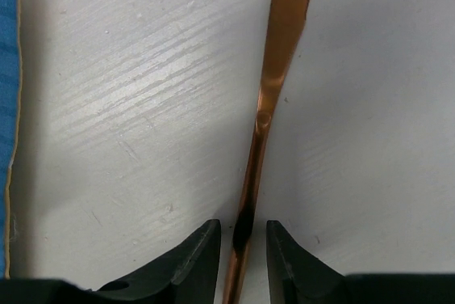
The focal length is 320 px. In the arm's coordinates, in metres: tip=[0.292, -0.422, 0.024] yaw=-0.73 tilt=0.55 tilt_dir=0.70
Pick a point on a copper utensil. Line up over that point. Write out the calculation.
Copper utensil: at (289, 4)
Where the gripper would land: (242, 225)
Error right in the picture ≈ 0.017 m
Error up in the picture ≈ 0.092 m
Picture right, in the arm's axes = (cos(yaw), sin(yaw)) = (cos(-0.73), sin(-0.73)) = (0.745, -0.667)
Picture up, in the arm's axes = (-sin(yaw), cos(yaw)) = (0.667, 0.745)
Move = error right · picture right + error up · picture up = 0.017 · (0.745, -0.667) + 0.092 · (0.667, 0.745) = (0.074, 0.057) m
Target = tip + move = (0.292, -0.422) + (0.074, 0.057) = (0.366, -0.365) m
Length of the move = √(0.074² + 0.057²) = 0.093 m
Lined up before moving (within 0.02 m)? 0.093 ≥ 0.02, so no
